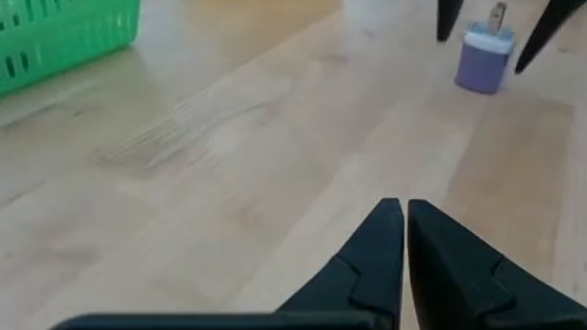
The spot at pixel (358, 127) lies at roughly 23 cm from the camera.
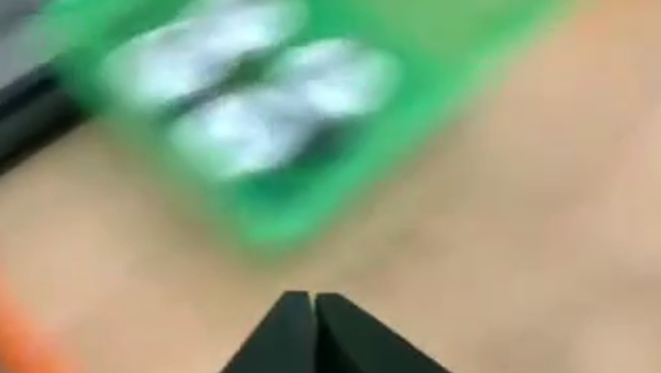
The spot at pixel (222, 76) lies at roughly 23 cm from the camera.
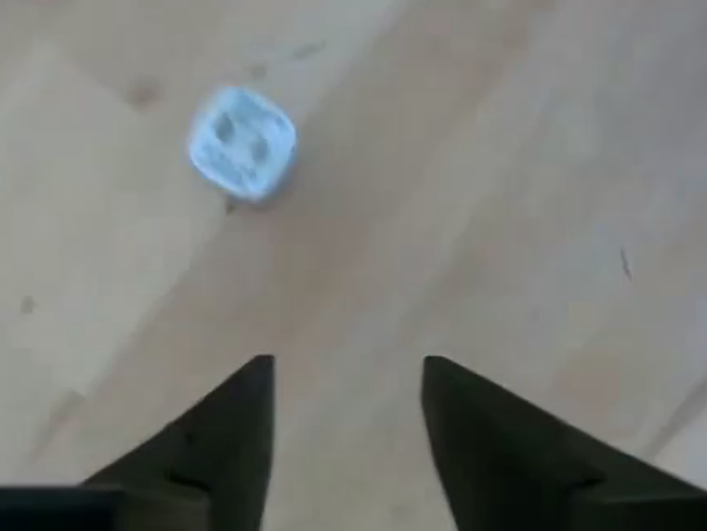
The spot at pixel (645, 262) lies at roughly 21 cm from the camera.
